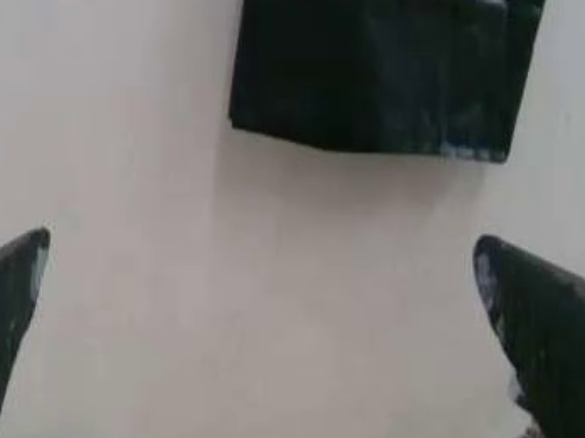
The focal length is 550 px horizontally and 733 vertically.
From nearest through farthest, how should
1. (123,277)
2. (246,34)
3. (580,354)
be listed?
(580,354) < (246,34) < (123,277)

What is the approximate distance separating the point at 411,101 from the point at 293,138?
0.373 ft

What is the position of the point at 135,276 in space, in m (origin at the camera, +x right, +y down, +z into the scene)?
(-0.172, 0.046, 0.575)

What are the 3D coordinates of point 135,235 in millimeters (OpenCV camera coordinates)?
(-167, 13, 559)

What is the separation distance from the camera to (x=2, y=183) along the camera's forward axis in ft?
1.656

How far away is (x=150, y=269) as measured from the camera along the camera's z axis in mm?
576

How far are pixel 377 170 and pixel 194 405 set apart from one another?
299mm

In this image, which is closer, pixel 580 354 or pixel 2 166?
pixel 580 354

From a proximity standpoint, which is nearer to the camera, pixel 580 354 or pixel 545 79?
pixel 580 354

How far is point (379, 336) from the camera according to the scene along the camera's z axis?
0.683 meters

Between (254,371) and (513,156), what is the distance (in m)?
0.343

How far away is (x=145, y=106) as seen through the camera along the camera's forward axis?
51.7 cm

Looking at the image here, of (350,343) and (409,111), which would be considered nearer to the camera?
(409,111)

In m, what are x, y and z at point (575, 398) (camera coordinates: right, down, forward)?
(0.049, 0.024, 0.103)

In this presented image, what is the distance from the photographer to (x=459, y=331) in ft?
2.328

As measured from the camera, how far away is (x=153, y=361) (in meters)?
0.616

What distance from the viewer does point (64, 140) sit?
0.507 m

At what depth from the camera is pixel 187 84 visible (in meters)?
0.522

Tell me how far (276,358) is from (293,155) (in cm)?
19.4

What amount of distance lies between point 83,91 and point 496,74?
396 mm

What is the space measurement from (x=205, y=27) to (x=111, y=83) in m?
0.097

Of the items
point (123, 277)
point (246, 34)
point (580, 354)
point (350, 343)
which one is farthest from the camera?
point (350, 343)

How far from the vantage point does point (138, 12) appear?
48.8 centimetres
